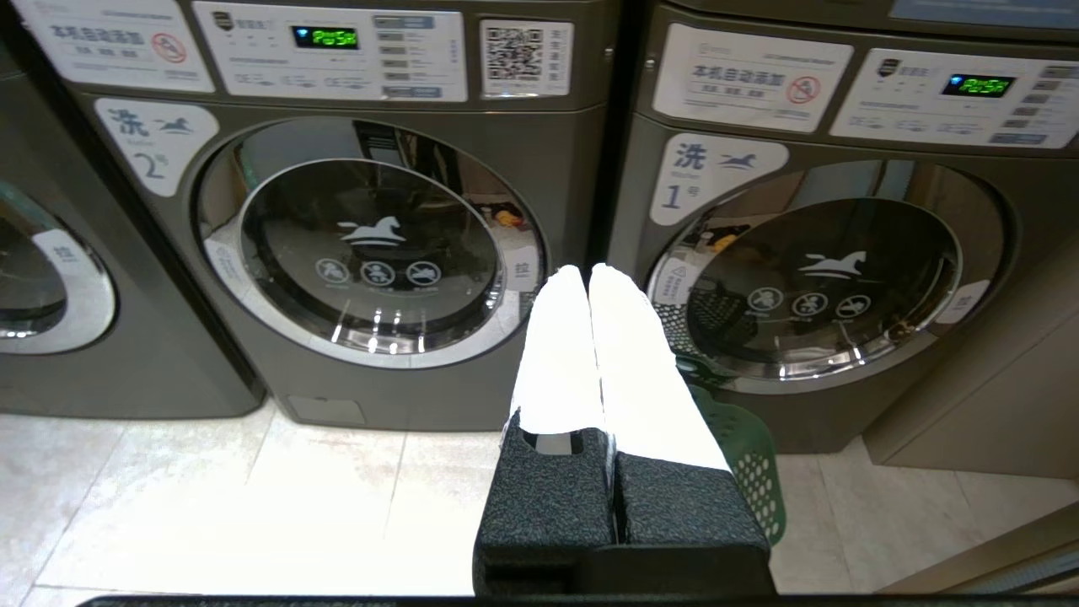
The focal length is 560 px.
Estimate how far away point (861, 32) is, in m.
0.559
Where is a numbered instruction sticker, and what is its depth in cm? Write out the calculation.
Position in the image: (747, 81)
Endpoints: (661, 68), (833, 90)
Size in pixels = sqrt((833 - 661)^2 + (90 - 68)^2) = 173 px
Physical size: about 19.1 cm
Distance = focal length * physical size / size in pixels = 560 * 19.1 / 173 = 61.8 cm
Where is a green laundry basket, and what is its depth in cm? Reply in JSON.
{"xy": [743, 437], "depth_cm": 108.2}
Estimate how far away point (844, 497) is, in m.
1.282
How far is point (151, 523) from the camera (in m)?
1.171
